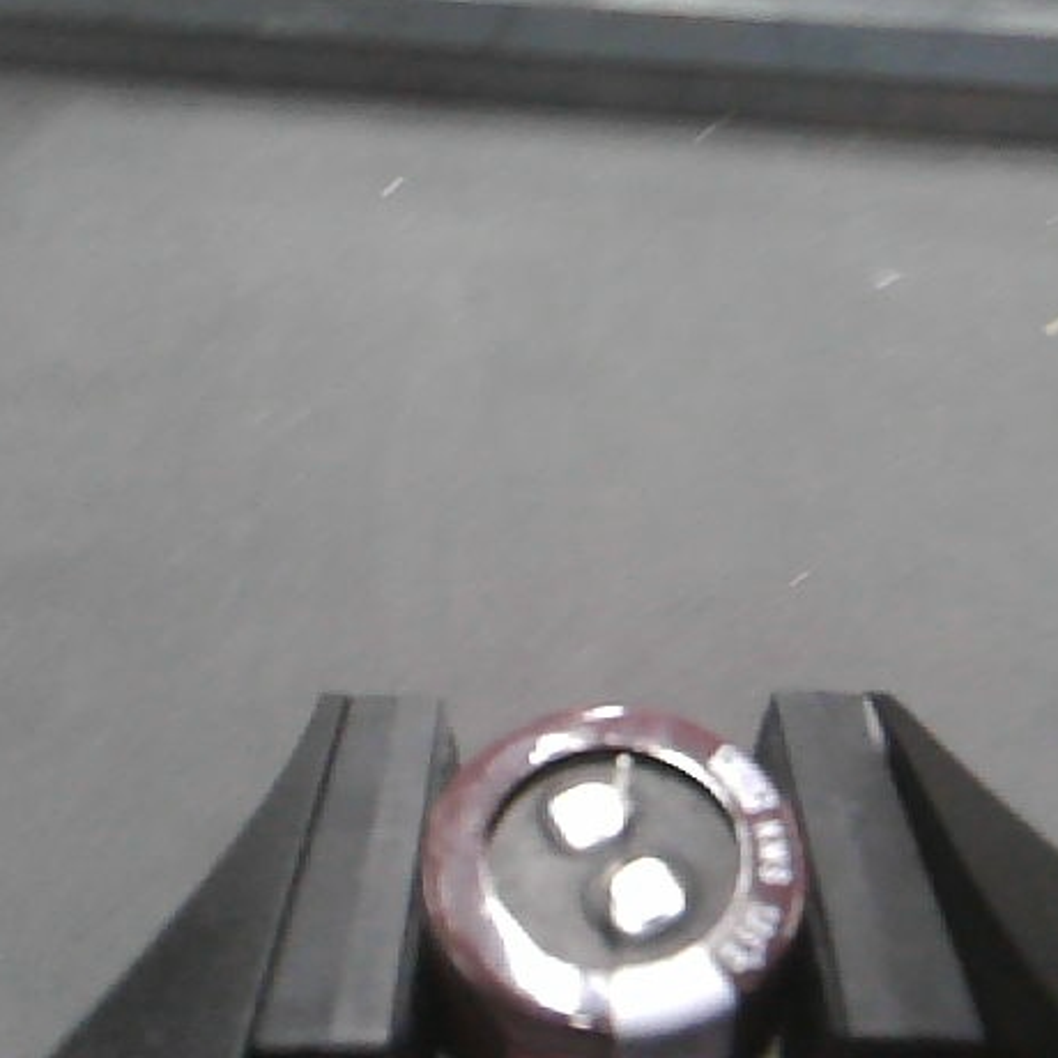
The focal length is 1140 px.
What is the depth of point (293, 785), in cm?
9.6
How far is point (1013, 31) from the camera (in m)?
0.697
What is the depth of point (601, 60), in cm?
73.4
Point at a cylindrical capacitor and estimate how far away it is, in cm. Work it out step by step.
Pixel: (612, 863)
Opposite edges: (424, 882), (803, 882)
Size in the image = 803 − 424 = 379 px
Real size ≈ 2.8 cm
Distance from the camera = focal length × real size ÷ size in the image = 1140 × 2.8 ÷ 379 = 8.4 cm
